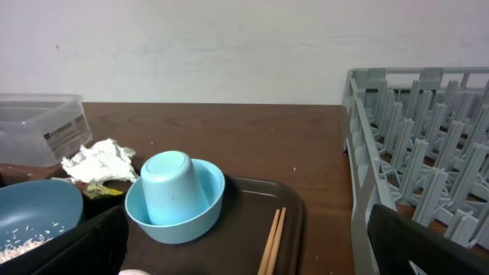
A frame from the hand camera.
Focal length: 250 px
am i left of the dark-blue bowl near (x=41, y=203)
No.
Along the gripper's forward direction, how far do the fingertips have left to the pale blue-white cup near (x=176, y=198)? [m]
0.143 meters.
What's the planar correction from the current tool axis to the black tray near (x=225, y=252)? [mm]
Left: 20 millimeters, down: 160 millimeters.
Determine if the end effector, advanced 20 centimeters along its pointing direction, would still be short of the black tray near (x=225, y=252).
No.
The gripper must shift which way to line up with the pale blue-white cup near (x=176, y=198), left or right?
Left.
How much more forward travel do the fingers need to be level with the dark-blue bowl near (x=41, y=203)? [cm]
20.1 centimeters.
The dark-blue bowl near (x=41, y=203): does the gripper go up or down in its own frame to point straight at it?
Down.
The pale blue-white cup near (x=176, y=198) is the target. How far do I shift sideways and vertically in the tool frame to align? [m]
Left: 0.072 meters, down: 0.100 meters.
